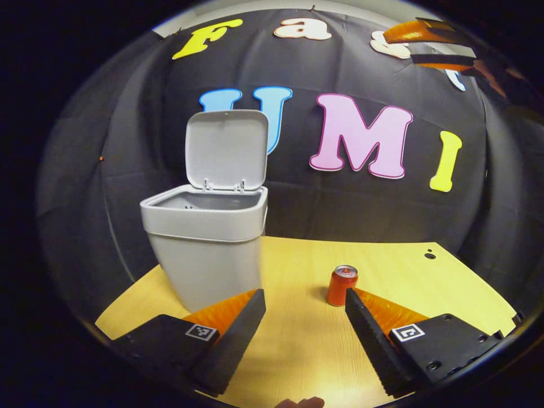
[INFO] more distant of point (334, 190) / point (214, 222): point (334, 190)
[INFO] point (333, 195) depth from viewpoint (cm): 62.4
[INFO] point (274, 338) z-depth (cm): 27.9
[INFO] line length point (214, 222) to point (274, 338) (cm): 29.8
